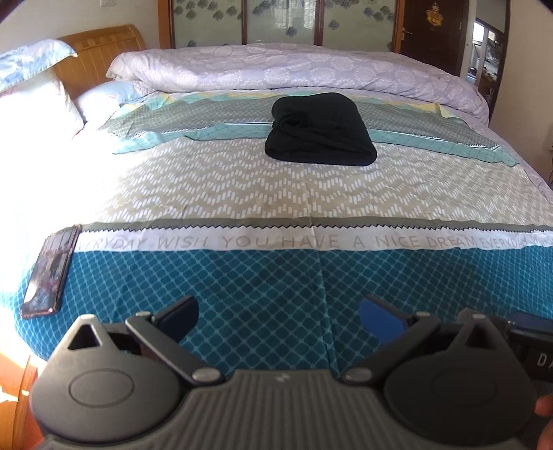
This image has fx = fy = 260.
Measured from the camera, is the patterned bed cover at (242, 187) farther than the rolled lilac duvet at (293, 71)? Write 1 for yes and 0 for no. 0
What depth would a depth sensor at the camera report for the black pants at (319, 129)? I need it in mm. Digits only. 404
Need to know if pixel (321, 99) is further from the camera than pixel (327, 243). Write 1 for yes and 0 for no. 1
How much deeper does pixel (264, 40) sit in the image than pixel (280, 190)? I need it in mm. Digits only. 1322
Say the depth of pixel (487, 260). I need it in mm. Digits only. 277
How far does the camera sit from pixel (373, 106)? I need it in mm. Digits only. 693
